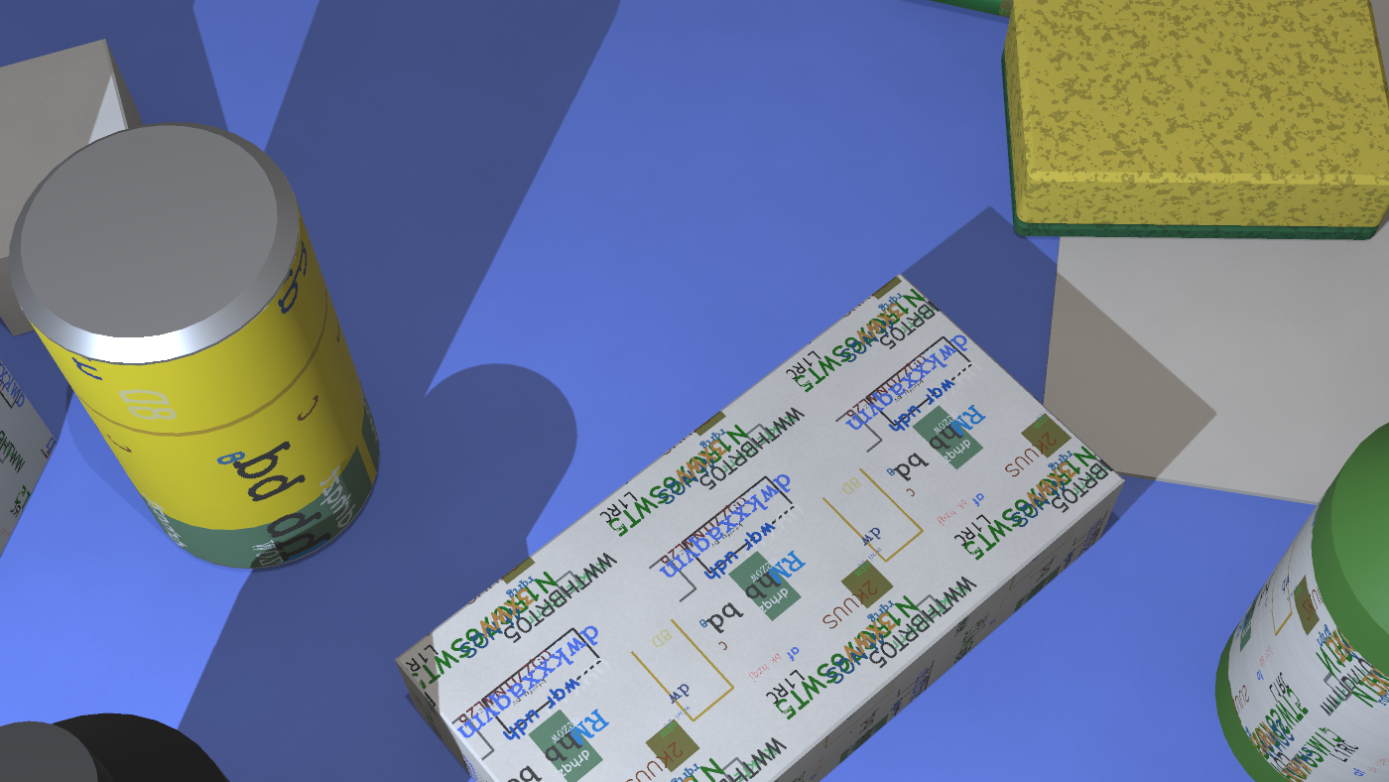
1. Could you tell me the width of the can (centimetres)? Roughly is fine.
6 cm
2. Which one is more in the foreground, the box located at (774, 571) or the sponge located at (1197, 119)?
the box
3. Can you measure the sponge located at (1197, 119) to the box located at (774, 571) (centimetres)? Roughly is fine.
19 cm
